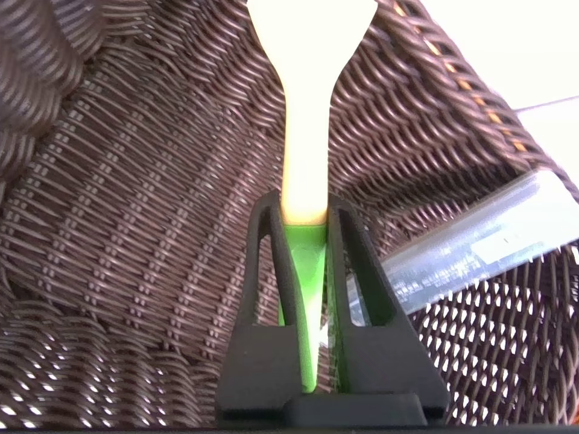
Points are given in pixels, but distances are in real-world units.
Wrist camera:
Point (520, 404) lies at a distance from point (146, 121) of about 24cm.
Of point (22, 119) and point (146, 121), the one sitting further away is point (146, 121).
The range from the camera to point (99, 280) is 18cm.
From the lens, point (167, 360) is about 19cm away.
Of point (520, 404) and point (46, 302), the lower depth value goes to point (46, 302).
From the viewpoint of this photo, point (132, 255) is 18cm away.
